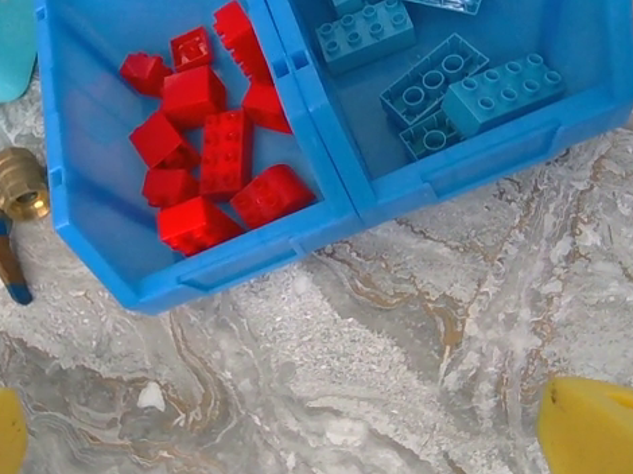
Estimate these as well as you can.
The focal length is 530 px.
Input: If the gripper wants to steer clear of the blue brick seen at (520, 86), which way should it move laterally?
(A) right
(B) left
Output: B
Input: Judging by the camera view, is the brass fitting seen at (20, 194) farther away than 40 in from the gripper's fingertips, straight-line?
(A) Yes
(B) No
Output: B
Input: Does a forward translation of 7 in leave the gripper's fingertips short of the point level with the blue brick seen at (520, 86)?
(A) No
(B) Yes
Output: B
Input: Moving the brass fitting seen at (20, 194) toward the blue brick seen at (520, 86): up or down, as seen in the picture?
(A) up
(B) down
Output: A
